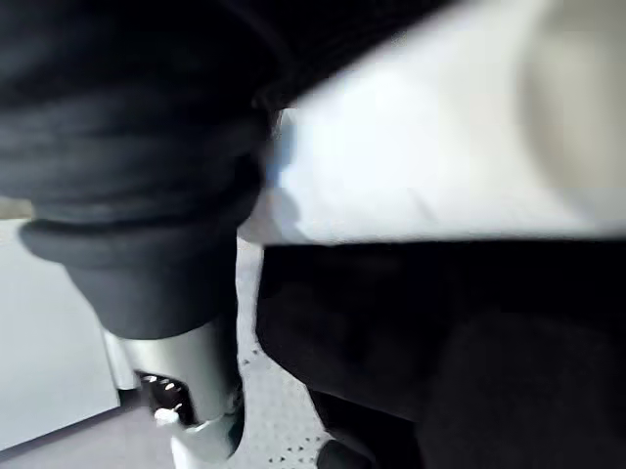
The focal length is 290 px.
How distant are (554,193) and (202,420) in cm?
11.0

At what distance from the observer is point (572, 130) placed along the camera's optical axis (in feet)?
0.186

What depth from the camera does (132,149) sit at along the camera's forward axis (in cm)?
4.4

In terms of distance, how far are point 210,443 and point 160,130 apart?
3.73 inches

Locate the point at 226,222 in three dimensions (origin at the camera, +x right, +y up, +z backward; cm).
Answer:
(-1.6, 0.5, -6.1)

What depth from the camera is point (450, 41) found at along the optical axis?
2.32 inches

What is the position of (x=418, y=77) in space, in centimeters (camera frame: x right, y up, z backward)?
(1.8, 2.6, -4.6)

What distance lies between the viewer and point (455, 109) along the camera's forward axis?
0.046 metres

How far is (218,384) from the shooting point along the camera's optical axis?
8.9 centimetres

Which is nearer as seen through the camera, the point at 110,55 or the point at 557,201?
the point at 110,55

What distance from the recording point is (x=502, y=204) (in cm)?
7.1

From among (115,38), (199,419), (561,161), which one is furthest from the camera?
(199,419)

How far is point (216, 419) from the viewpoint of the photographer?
3.62 inches

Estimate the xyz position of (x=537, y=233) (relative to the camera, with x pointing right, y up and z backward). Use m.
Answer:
(0.059, 0.004, -0.075)

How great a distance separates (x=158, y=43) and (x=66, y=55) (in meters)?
0.012

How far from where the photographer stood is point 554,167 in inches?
2.43

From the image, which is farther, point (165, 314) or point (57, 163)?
point (165, 314)

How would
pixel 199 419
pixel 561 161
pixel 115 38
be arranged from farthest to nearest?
pixel 199 419 > pixel 561 161 > pixel 115 38

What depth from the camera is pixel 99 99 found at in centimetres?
4.1

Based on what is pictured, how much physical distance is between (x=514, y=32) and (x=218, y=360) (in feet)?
0.338

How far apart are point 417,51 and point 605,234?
0.063m

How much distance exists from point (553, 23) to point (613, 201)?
1.51 inches
